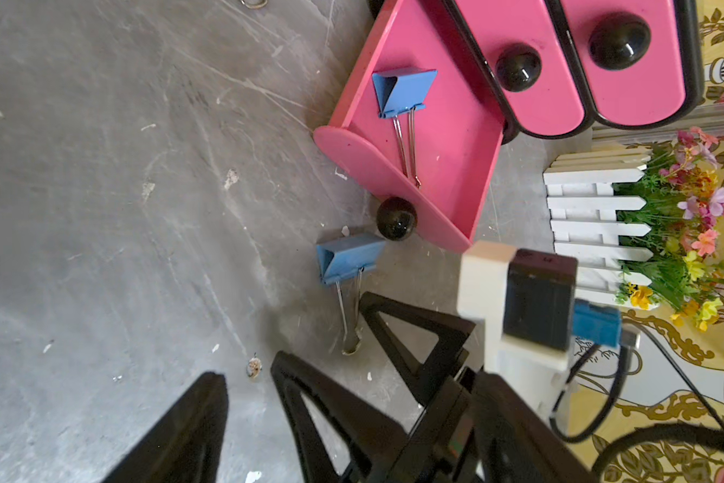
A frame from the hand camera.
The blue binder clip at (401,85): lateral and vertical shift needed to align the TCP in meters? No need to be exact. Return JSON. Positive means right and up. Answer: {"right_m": 0.04, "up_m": 0.03}
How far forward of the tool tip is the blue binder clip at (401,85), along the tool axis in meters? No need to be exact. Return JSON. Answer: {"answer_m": 0.21}
